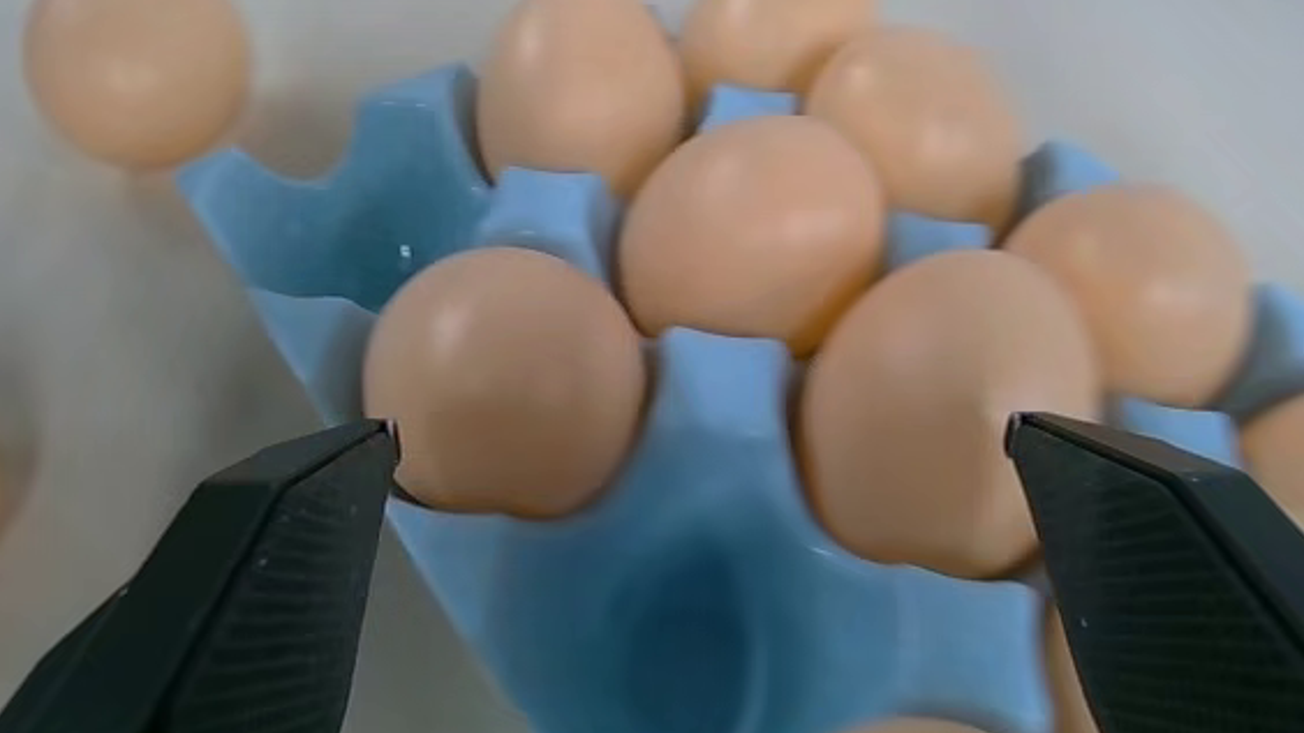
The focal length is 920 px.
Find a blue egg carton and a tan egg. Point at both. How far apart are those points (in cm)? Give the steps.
Blue egg carton: pixel (683, 634), depth ~ 12.7 cm
Tan egg: pixel (960, 341), depth ~ 12.1 cm
Gap in the image plane ~ 5.5 cm
Depth gap = 12.7 - 12.1 = 0.6 cm
Distance = sqrt(gap in the image plane**2 + depth gap**2) = sqrt(5.5**2 + 0.6**2) = 5.5 cm
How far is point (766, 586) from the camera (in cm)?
12.6
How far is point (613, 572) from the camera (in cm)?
12.7
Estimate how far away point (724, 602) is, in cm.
12.8
